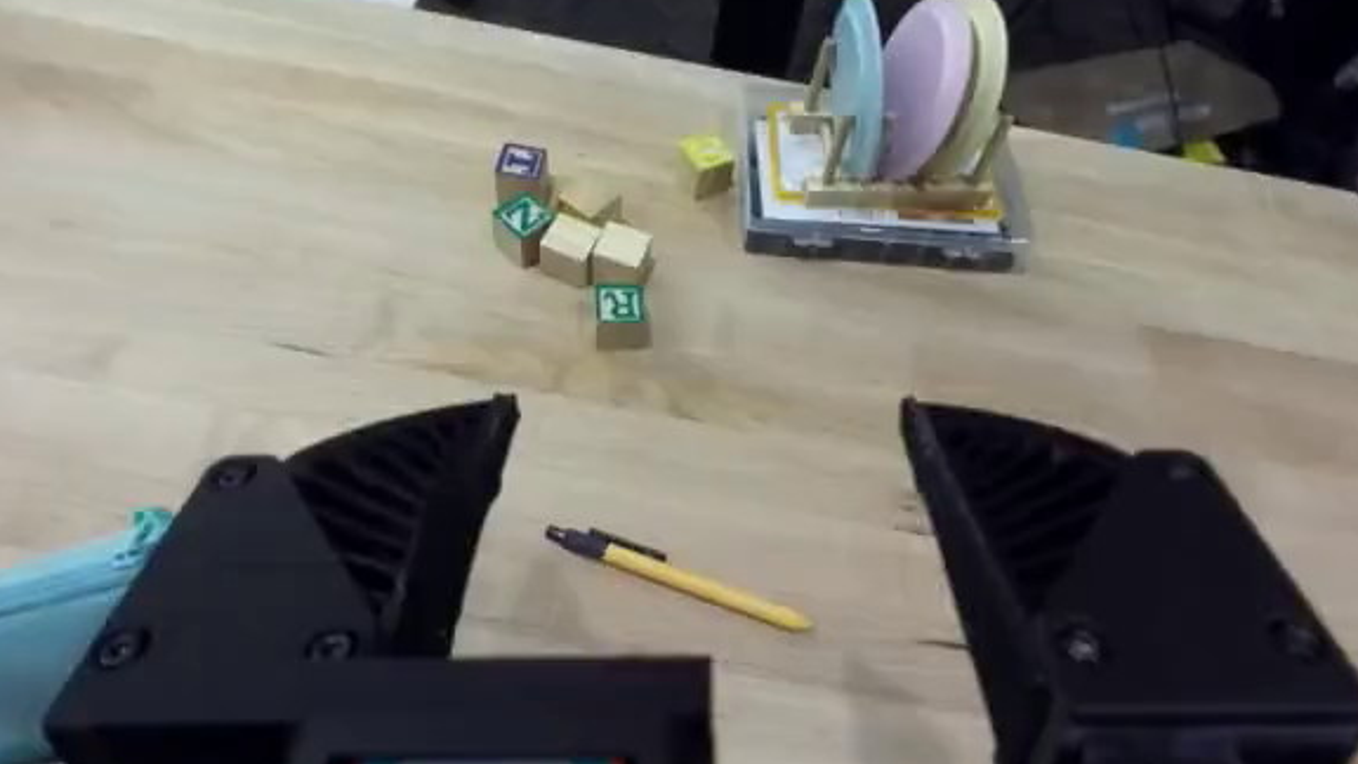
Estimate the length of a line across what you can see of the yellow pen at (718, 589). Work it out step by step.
Physical size: about 14.6 cm
Edge pixels: (550, 528), (811, 624)
Apparent size = sqrt((811 - 550)^2 + (624 - 528)^2) = 278 px
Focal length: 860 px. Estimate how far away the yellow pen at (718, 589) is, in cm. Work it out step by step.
Depth = focal length * physical size / apparent size = 860 * 14.6 / 278 = 45.2 cm
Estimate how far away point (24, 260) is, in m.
0.51
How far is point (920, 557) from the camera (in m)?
0.48
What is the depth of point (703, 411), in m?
0.52
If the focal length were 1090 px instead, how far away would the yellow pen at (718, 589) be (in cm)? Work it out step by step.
Depth = focal length * physical size / apparent size = 1090 * 14.6 / 278 = 57.2 cm
